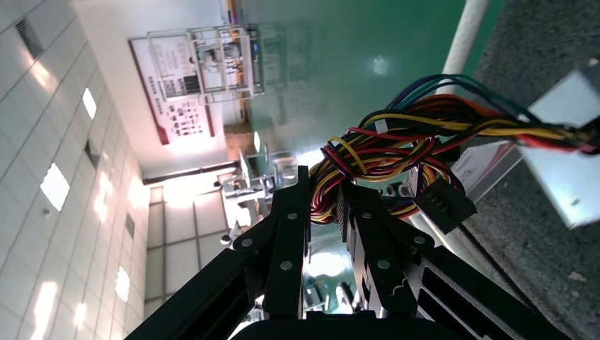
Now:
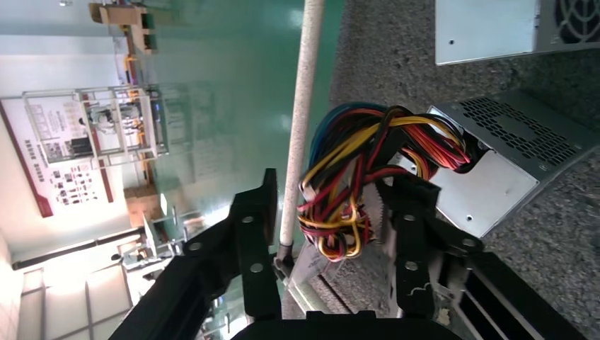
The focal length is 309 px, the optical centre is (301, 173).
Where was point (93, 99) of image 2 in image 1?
[200, 39]
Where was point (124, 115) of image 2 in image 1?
[226, 54]
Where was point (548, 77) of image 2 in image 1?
out of view
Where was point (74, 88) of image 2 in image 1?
[186, 28]
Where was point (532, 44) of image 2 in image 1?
out of view
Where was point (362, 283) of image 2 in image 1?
[505, 220]
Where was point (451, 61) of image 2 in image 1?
out of view
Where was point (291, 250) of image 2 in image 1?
hidden
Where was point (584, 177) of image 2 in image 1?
out of view
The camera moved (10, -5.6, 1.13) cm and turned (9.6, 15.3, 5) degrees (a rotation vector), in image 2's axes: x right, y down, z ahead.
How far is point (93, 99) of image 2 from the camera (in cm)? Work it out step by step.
In image 1: (200, 39)
Lens distortion: small
Without the rotation = (200, 39) rotated by (-9.6, -15.3, -5) degrees = (96, 97)
Shift in x = 96 − 93 = 3 px, too small to triangulate
Depth by eye ≈ 606.5 cm
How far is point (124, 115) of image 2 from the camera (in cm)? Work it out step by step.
In image 1: (226, 54)
Lens distortion: small
Without the rotation = (226, 54) rotated by (-9.6, -15.3, -5) degrees = (128, 112)
Shift in x = 128 − 124 = 4 px, too small to triangulate
Depth by eye ≈ 623.4 cm
